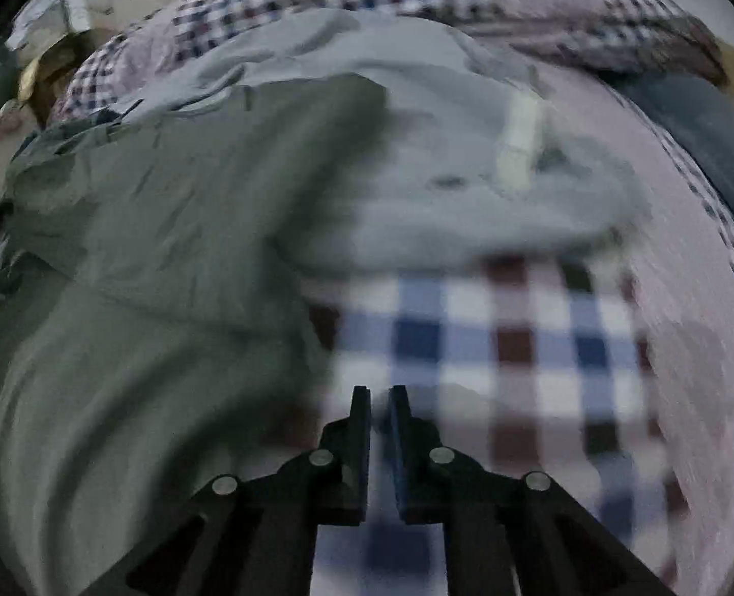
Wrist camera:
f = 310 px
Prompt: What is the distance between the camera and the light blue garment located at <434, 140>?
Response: 193 mm

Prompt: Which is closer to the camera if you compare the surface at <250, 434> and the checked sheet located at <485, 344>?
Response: the surface at <250, 434>

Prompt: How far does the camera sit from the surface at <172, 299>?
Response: 134 mm

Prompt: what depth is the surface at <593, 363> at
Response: 131 mm

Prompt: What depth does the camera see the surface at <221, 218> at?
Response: 154 mm

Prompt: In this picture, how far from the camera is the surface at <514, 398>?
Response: 127 mm

